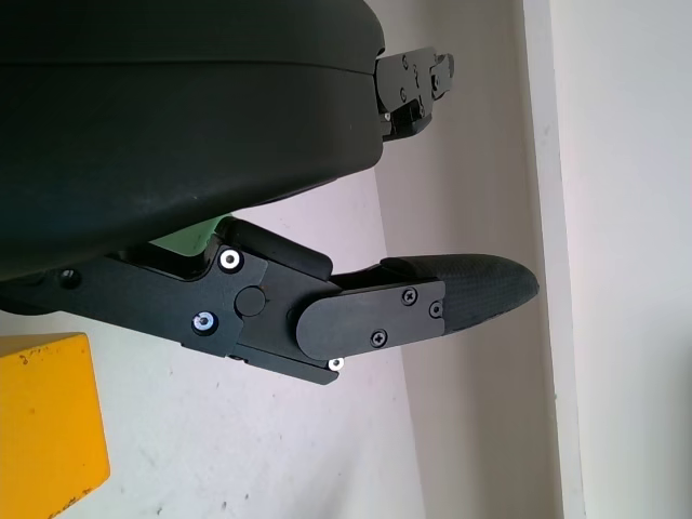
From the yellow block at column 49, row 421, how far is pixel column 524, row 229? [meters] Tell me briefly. Estimated: 0.451 m.
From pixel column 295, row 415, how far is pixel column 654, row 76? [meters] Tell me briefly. Estimated: 0.440 m.
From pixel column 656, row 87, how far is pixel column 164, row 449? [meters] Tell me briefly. Estimated: 0.488 m.
